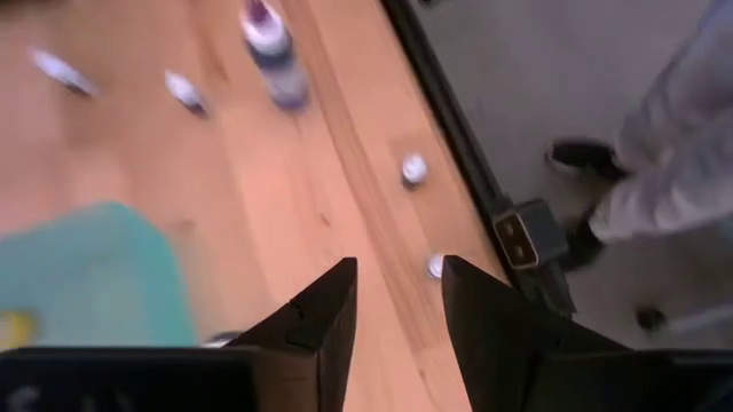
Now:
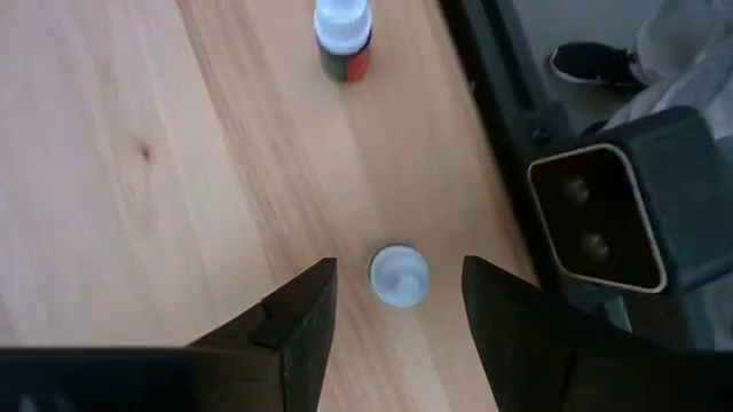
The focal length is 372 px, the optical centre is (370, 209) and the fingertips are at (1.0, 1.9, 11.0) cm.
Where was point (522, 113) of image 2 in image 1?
[491, 200]
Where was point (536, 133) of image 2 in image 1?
[498, 208]
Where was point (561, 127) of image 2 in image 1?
[509, 205]
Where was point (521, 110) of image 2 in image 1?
[491, 199]
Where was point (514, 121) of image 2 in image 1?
[488, 203]
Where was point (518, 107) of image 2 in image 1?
[489, 197]
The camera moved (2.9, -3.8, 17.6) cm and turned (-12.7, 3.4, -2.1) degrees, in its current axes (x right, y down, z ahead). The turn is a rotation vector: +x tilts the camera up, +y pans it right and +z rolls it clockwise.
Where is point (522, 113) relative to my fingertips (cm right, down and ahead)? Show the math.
In image 1: (491, 200)
Lens distortion: small
Corrected for the turn = (491, 200) rotated by (12.7, -3.4, 2.1) degrees = (472, 121)
Parallax in x = 472 - 522 = -50 px
Pixels from centre = 472 - 370 = 102 px
Depth = (focal length * move right - pixels from centre * move ahead) / parallax = (372 * 2.9 - 102 * 17.6) / (-50) = (1078.8 - 1795.2) / (-50) = -716.4 / (-50) = 14.3 cm
Right of the camera = (x - centre x) * depth / focal length = (522 - 370) * 14.3 / 372 = 5.8 cm
Down from the camera = (y - centre y) * depth / focal length = (113 - 209) * 14.3 / 372 = -3.7 cm
From the fingertips = (right, down, depth) - fingertips = (5.8, -3.7, 14.3) - (1.0, 1.9, 11.0) = (4.8, -5.6, 3.3) cm
Between the fingers? no
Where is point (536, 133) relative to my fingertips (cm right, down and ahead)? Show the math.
In image 1: (498, 208)
Lens distortion: small
Corrected for the turn = (498, 208) rotated by (12.7, -3.4, 2.1) degrees = (478, 129)
Parallax in x = 478 - 536 = -58 px
Pixels from centre = 478 - 370 = 108 px
Depth = (focal length * move right - pixels from centre * move ahead) / parallax = (372 * 2.9 - 108 * 17.6) / (-58) = (1078.8 - 1900.8) / (-58) = -822 / (-58) = 14.2 cm
Right of the camera = (x - centre x) * depth / focal length = (536 - 370) * 14.2 / 372 = 6.3 cm
Down from the camera = (y - centre y) * depth / focal length = (133 - 209) * 14.2 / 372 = -2.9 cm
From the fingertips = (right, down, depth) - fingertips = (6.3, -2.9, 14.2) - (1.0, 1.9, 11.0) = (5.3, -4.8, 3.2) cm
Between the fingers? no
